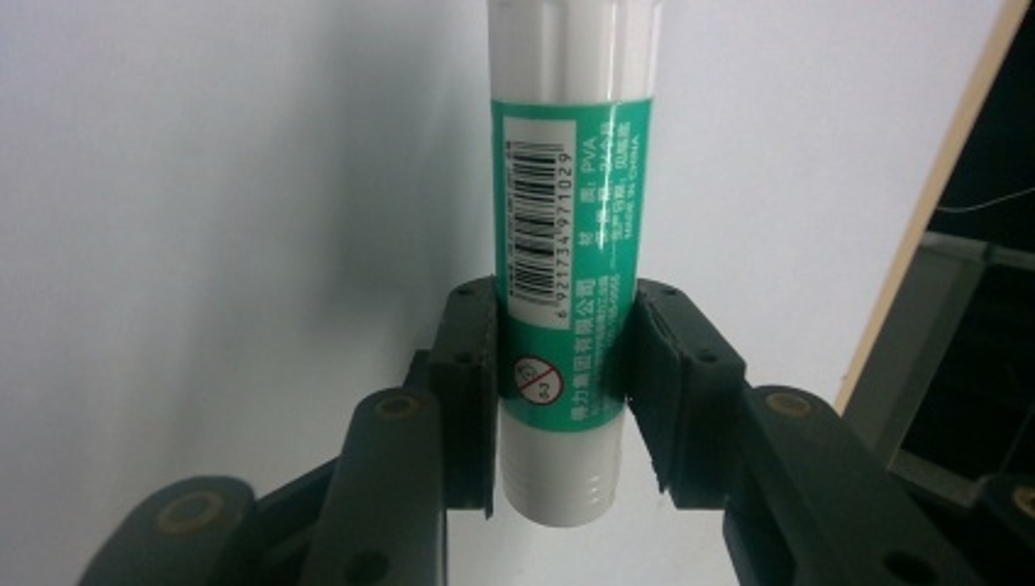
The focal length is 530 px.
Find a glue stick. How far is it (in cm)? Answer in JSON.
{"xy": [572, 47], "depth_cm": 7.1}
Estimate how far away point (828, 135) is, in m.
0.207
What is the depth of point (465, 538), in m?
0.145
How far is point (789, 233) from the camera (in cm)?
20.9
